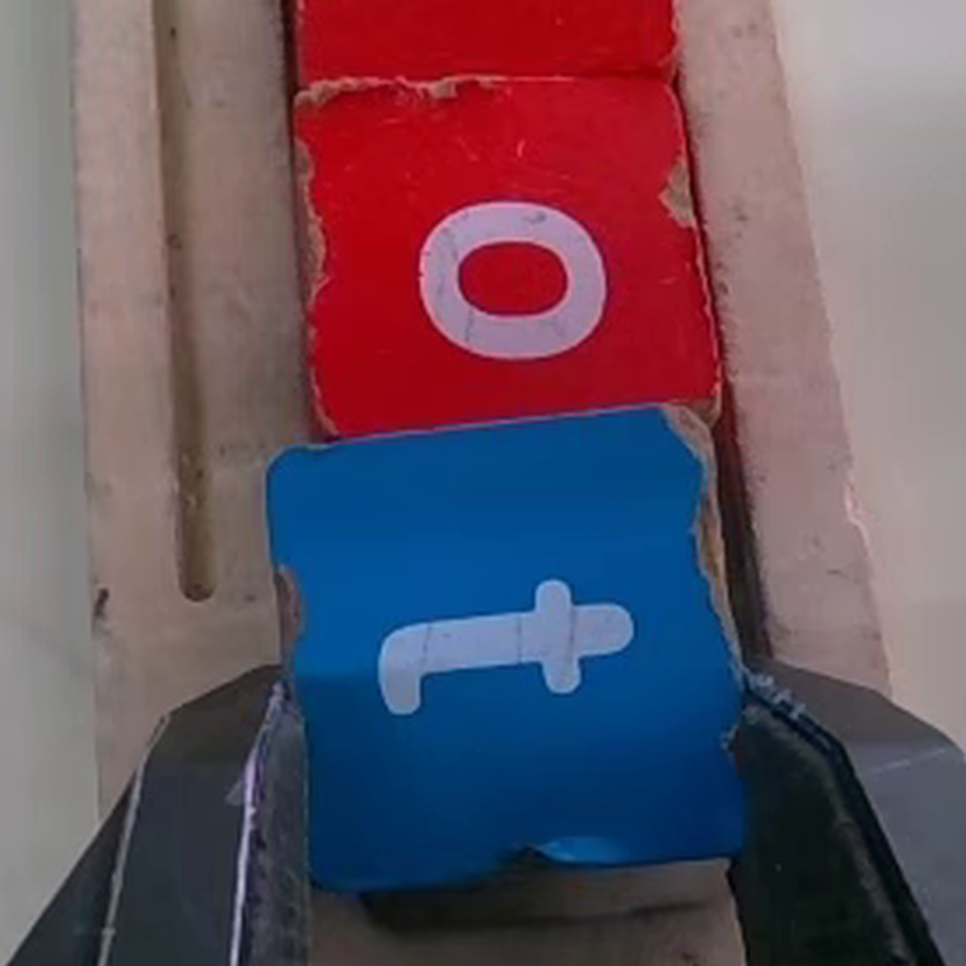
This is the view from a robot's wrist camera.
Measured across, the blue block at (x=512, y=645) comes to 29 millimetres.
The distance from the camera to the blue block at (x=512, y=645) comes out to 92 millimetres.
